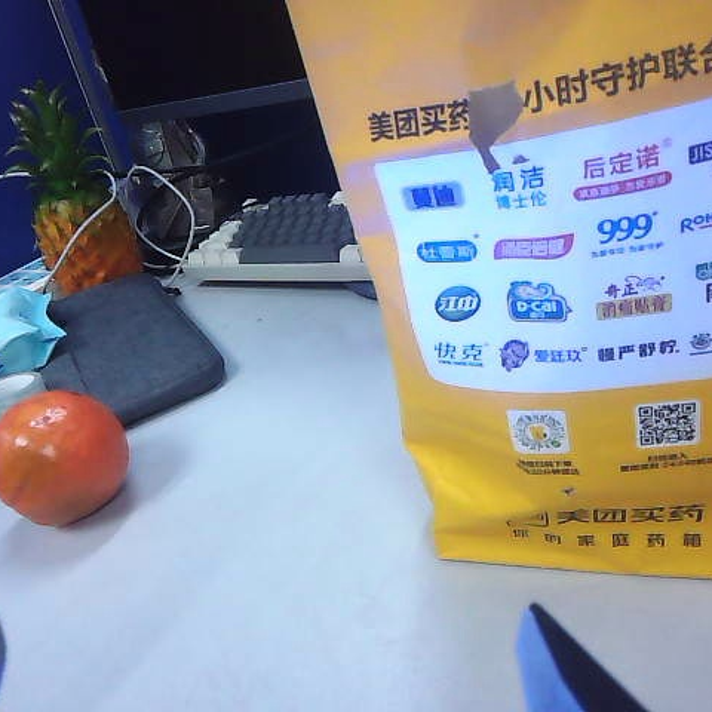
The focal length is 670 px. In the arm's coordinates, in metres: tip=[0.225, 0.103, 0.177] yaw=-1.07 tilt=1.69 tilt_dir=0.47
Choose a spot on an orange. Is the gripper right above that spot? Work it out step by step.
Orange: pixel (57, 459)
Going straight down, the gripper lands: below the image
Gap right in the image ≈ -0.171 m
Gap up in the image ≈ 0.242 m
Image right, in the arm's axes = (cos(yaw), sin(yaw)) = (cos(-1.07), sin(-1.07)) = (0.480, -0.877)
Image up, in the arm's axes = (-sin(yaw), cos(yaw)) = (0.877, 0.480)
Move = gap right × image right + gap up × image up = -0.171 × (0.480, -0.877) + 0.242 × (0.877, 0.480) = (0.130, 0.266) m
Target = tip + move = (0.225, 0.103) + (0.130, 0.266) = (0.355, 0.369) m
Length of the move = √(0.130² + 0.266²) = 0.296 m
Lined up (within 0.02 m)? 0.296 ≥ 0.02, so no
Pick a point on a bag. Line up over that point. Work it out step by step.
Bag: pixel (583, 297)
Going straight down, the gripper lands: below the image
Gap right in the image ≈ 0.085 m
Gap up in the image ≈ 0.129 m
Image right, in the arm's axes = (cos(yaw), sin(yaw)) = (cos(-1.07), sin(-1.07)) = (0.480, -0.877)
Image up, in the arm's axes = (-sin(yaw), cos(yaw)) = (0.877, 0.480)
Move = gap right × image right + gap up × image up = 0.085 × (0.480, -0.877) + 0.129 × (0.877, 0.480) = (0.154, -0.013) m
Target = tip + move = (0.225, 0.103) + (0.154, -0.013) = (0.379, 0.090) m
Length of the move = √(0.154² + (-0.013)²) = 0.155 m
Lined up to begin with (within 0.02 m)? 0.155 ≥ 0.02, so no
